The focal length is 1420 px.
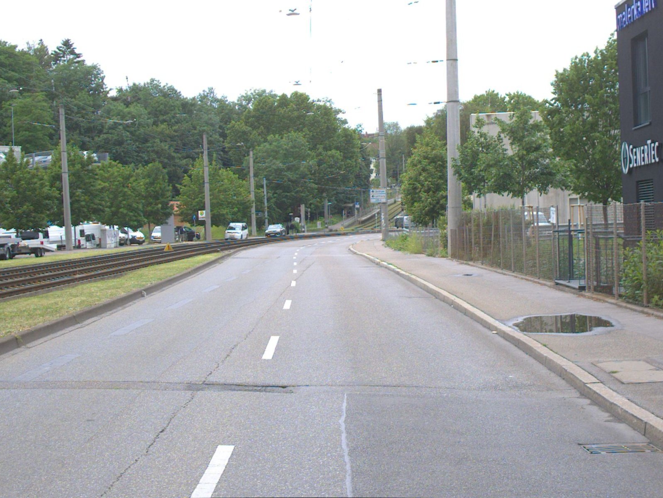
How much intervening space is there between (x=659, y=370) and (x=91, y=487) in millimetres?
7290

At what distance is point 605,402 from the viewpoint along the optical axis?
493 inches

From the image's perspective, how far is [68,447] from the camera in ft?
32.1

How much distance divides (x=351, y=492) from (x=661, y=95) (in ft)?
101

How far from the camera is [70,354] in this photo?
649 inches

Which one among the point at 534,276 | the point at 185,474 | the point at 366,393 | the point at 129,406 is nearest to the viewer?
the point at 185,474

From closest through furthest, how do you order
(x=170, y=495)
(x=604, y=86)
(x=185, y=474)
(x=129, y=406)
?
(x=170, y=495), (x=185, y=474), (x=129, y=406), (x=604, y=86)

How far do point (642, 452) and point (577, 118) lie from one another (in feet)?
159

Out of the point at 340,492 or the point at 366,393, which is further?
the point at 366,393

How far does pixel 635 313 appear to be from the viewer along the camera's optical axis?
70.7ft

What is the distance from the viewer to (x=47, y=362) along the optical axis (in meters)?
15.5

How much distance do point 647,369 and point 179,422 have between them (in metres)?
5.25

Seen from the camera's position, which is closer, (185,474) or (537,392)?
(185,474)

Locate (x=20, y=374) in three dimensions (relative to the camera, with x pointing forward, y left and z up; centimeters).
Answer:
(1430, 314, -126)

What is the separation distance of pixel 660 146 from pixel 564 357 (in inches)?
893

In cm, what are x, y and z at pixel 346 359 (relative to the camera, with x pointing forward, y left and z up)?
(1599, -17, -123)

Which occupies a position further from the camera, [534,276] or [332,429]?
[534,276]

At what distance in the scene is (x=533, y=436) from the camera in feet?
34.9

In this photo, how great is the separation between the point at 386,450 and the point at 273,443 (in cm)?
91

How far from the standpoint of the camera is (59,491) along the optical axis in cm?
818

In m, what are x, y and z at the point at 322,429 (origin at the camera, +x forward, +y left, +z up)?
(10.73, 0.07, -1.35)

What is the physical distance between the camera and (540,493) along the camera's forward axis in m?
8.22

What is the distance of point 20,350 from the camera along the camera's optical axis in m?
16.4
